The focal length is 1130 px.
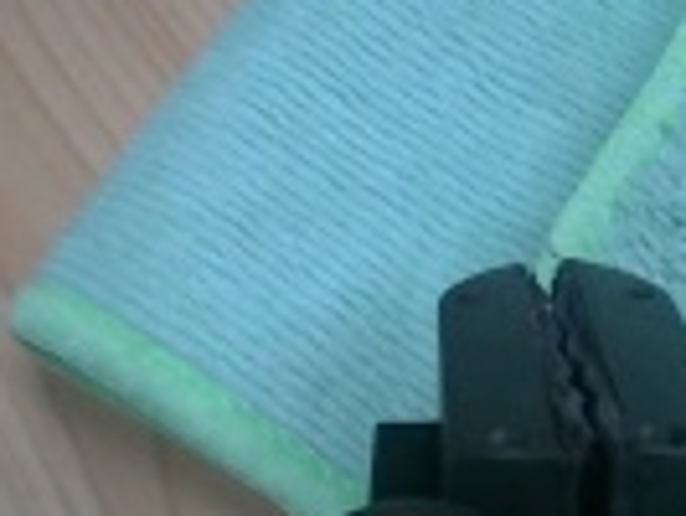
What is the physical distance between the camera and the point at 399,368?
0.422ft

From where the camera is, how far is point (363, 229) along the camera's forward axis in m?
0.144

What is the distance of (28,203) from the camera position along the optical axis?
0.166 m

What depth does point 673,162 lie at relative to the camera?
132 mm

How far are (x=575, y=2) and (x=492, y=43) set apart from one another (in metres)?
0.014

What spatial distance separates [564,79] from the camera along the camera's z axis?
0.159 metres

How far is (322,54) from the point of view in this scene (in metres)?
0.163

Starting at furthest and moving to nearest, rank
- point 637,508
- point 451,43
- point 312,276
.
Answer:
point 451,43 > point 312,276 > point 637,508

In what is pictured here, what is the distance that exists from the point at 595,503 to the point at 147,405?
77 millimetres

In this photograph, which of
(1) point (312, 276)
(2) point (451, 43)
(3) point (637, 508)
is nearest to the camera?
(3) point (637, 508)

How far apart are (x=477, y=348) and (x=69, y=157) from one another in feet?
0.316

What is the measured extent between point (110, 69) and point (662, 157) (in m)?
0.087

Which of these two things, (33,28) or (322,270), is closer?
(322,270)

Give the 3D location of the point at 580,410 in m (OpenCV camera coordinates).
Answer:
(0.018, 0.012, 0.085)

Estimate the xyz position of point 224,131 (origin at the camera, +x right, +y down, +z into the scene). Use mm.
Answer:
(-16, -17, 158)

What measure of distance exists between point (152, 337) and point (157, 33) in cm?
5.6

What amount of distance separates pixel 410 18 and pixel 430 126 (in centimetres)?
2.0

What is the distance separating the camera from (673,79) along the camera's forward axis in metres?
0.139

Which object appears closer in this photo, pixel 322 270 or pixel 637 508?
pixel 637 508

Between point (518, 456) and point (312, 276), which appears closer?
point (518, 456)

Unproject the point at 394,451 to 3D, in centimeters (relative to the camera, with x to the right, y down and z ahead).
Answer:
(0.4, 1.5, 8.7)

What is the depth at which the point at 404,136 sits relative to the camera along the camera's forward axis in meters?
0.153

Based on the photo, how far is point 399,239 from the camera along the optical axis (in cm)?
14.2
